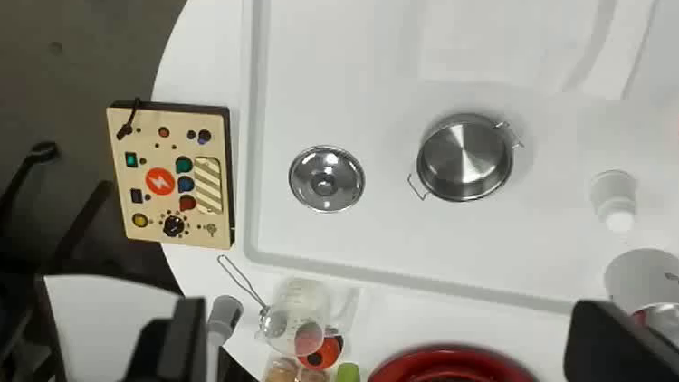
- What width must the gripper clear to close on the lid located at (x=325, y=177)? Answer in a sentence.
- In reality, the lid located at (x=325, y=177) is 3.7 inches wide.
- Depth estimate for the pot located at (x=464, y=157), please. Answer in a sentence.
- The camera is separated from the pot located at (x=464, y=157) by 29.2 inches.
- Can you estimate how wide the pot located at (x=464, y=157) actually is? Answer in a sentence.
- The pot located at (x=464, y=157) measures 4.0 inches across.
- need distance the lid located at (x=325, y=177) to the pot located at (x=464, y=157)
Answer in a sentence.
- In the real scene, the lid located at (x=325, y=177) and the pot located at (x=464, y=157) are separated by 6.6 inches, point to point.
